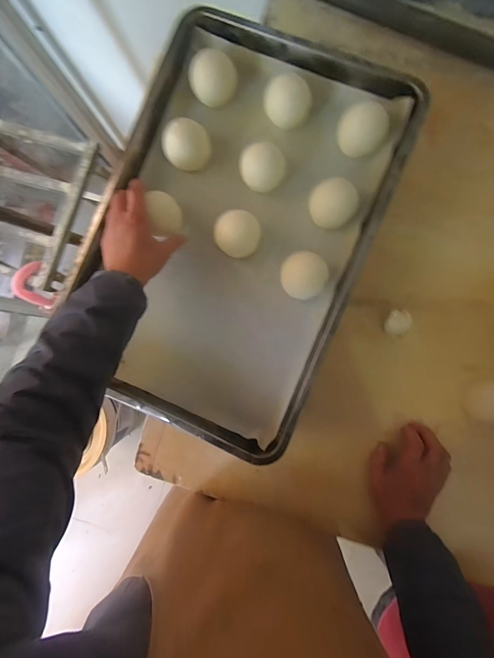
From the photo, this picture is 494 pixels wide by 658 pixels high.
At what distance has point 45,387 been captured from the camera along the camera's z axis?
0.32 m

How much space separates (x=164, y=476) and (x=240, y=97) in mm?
649

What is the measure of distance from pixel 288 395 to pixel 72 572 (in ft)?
4.37

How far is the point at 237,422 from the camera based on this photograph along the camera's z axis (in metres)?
0.47

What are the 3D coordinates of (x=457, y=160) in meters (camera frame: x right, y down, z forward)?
(0.364, -0.291, 0.550)

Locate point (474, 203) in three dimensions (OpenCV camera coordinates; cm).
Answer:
(39.1, -21.4, 54.6)

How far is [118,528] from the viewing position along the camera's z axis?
1.33m

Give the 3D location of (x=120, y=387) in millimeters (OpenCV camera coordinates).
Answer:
(-188, 89, 462)

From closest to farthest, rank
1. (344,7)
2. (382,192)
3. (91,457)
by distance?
(382,192), (344,7), (91,457)

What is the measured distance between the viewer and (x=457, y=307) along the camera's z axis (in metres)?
0.53

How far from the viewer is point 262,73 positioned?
1.724 ft

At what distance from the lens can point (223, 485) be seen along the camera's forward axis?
517 millimetres

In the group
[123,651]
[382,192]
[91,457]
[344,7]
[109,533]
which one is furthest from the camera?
[109,533]

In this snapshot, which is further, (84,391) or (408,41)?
(408,41)

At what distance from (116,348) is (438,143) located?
0.62 meters

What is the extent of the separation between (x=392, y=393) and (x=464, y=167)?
411mm

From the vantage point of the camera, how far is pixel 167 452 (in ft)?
1.73

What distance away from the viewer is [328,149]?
0.51 meters

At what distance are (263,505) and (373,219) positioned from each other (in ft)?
1.56

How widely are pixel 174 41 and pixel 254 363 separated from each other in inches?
19.93

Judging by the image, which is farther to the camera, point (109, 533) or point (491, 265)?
point (109, 533)

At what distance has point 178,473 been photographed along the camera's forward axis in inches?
20.82

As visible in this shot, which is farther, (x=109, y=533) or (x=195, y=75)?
(x=109, y=533)
